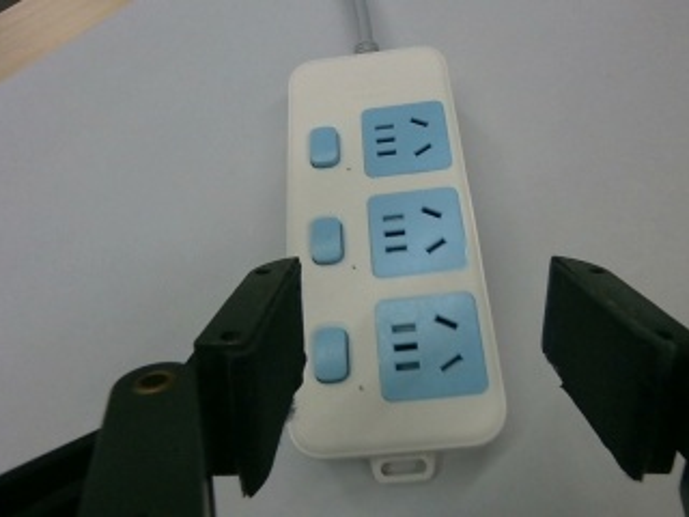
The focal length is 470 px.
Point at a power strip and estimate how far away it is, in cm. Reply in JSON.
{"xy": [401, 393], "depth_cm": 15.0}
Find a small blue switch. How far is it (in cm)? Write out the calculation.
Position in the image: (328, 341)
Edges: (330, 328), (330, 382)
Span in pixels = 382 - 328 = 54 px
Physical span: about 1.8 cm
Depth = focal length * physical span / span in pixels = 470 * 1.8 / 54 = 15.7 cm
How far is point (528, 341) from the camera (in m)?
0.184
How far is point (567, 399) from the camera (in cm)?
17.4
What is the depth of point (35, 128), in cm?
25.1
